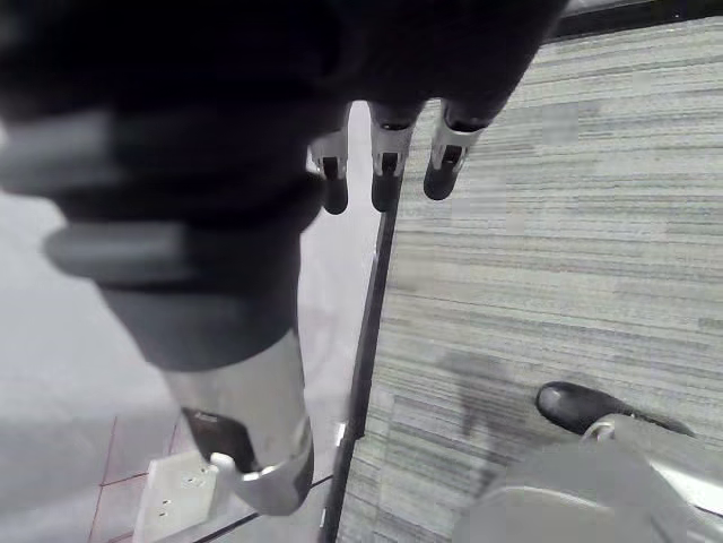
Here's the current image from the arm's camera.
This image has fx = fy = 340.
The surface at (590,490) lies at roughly 19 cm from the camera.
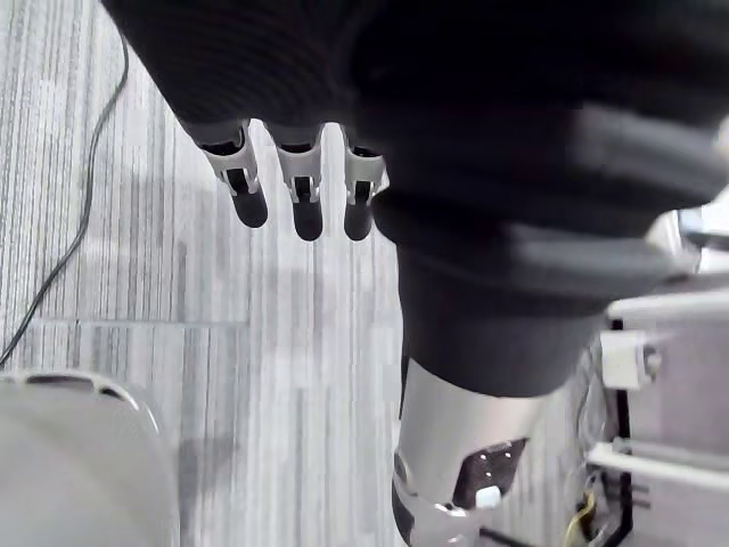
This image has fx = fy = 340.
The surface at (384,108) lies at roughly 6 cm from the camera.
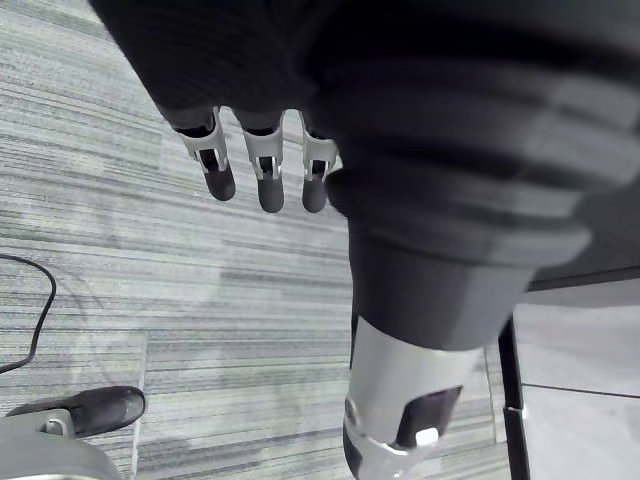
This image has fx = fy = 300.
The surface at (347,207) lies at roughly 7 cm from the camera.
